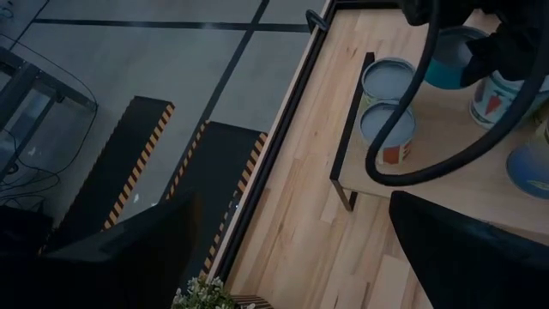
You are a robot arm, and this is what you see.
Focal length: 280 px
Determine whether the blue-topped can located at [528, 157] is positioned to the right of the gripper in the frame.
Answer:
Yes
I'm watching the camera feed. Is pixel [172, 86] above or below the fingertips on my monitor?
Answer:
Above
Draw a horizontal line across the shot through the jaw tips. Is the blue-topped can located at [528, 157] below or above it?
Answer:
Above
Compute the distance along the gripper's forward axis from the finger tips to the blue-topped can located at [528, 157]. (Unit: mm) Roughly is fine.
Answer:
157 mm
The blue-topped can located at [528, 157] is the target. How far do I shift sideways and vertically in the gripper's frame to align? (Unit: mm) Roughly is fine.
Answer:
236 mm right, then 37 mm down
